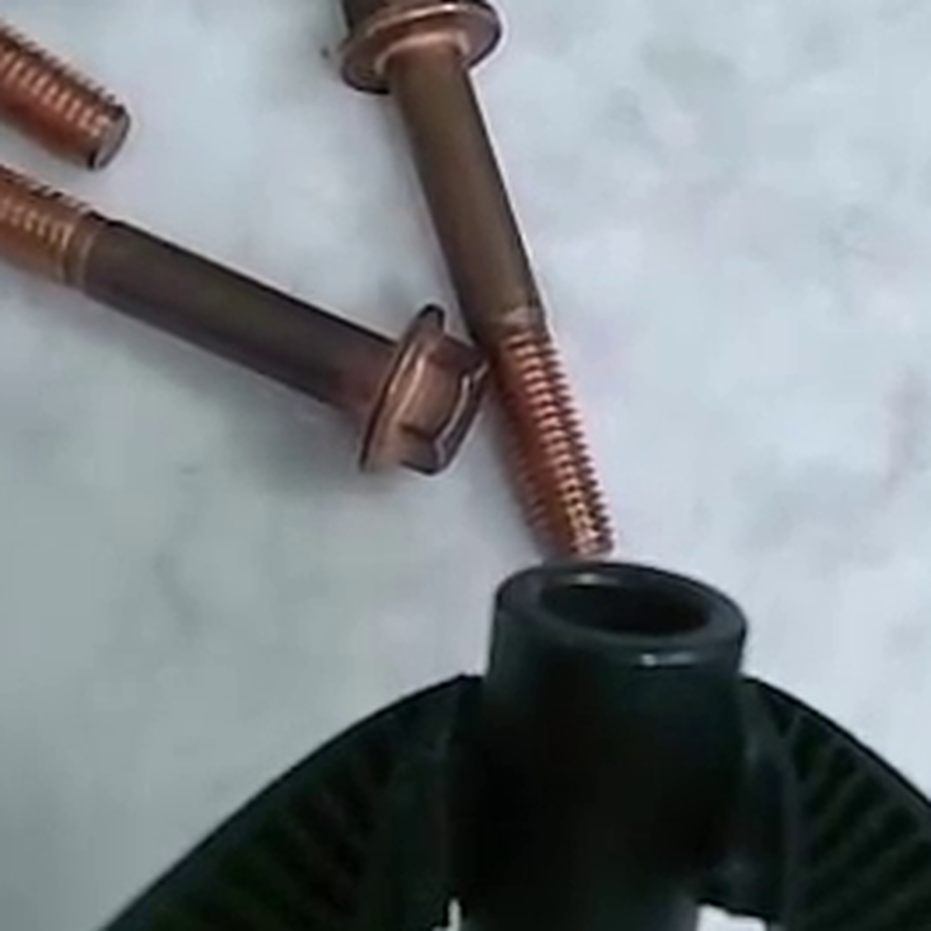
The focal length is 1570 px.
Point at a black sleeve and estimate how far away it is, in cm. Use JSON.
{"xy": [593, 911], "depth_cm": 12.2}
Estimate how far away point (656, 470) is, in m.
0.191
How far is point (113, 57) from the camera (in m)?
0.193
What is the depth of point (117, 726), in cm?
16.8
